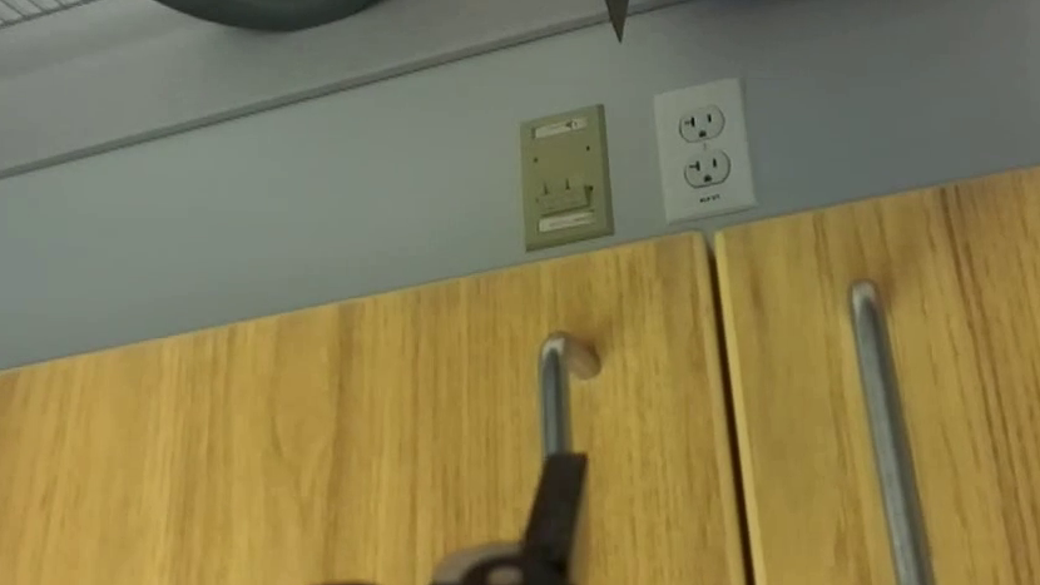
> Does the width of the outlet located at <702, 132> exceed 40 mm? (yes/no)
Yes.
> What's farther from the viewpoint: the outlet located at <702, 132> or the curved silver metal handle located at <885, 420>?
outlet
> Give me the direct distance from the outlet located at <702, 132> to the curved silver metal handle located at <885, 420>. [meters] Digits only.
0.512
